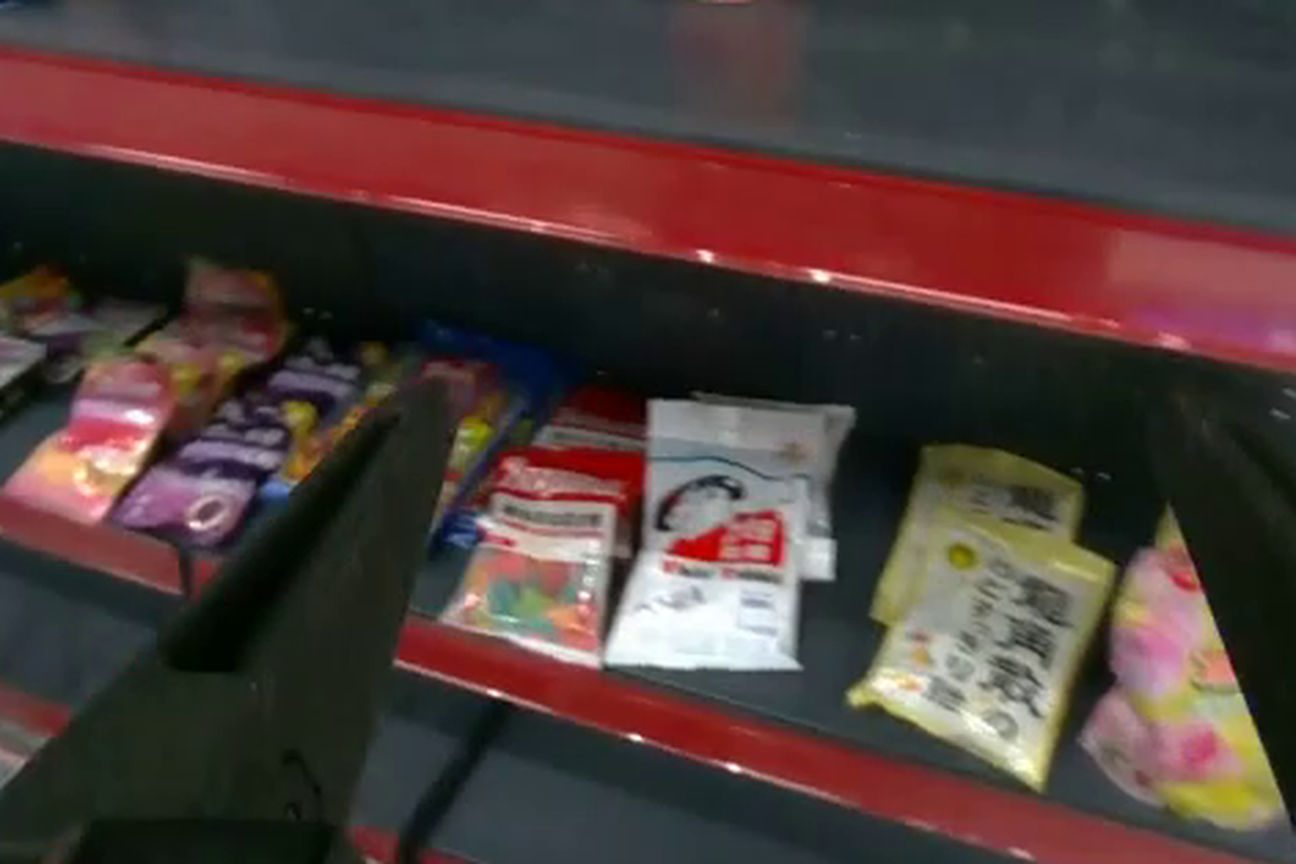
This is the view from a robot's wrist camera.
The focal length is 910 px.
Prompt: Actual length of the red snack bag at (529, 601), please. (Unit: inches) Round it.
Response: It's about 6 inches long.

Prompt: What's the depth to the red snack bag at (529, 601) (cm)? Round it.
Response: The depth is 65 centimetres.

